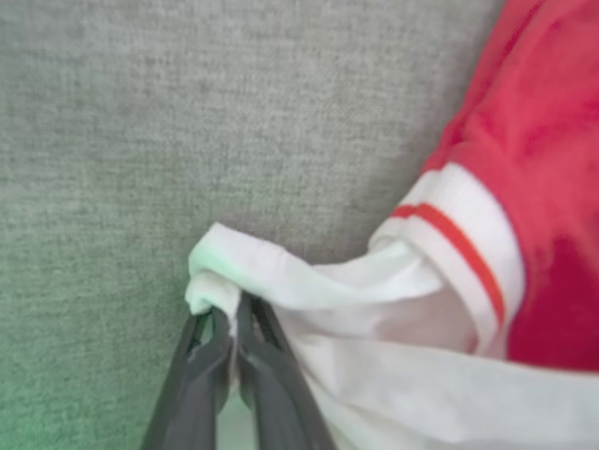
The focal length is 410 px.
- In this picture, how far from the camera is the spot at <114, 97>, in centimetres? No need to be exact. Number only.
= 8
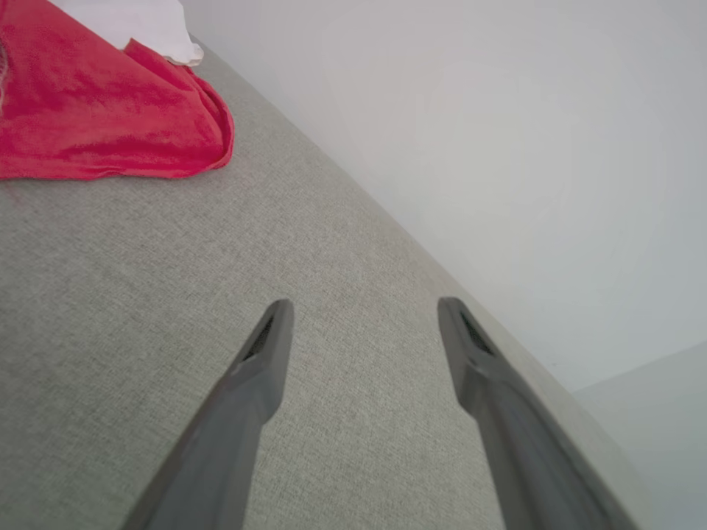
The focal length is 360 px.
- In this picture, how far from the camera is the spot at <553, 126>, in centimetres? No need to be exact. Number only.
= 50
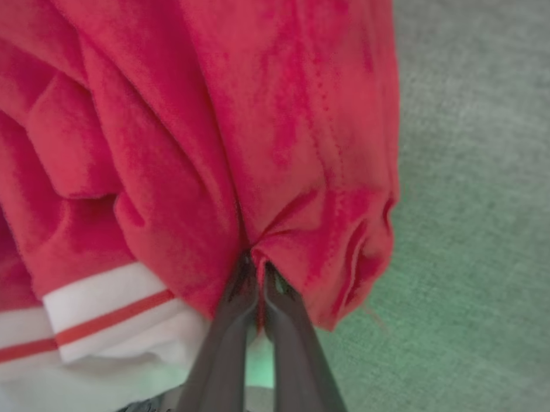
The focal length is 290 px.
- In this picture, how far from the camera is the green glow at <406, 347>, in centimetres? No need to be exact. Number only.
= 9
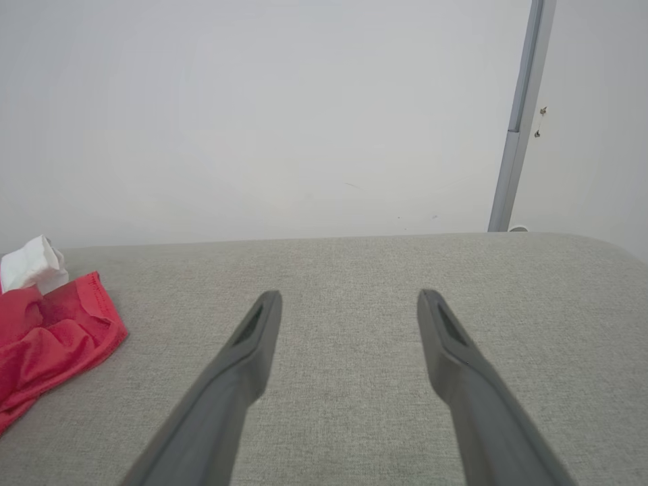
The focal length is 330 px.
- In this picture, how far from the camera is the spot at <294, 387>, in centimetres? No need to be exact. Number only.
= 23
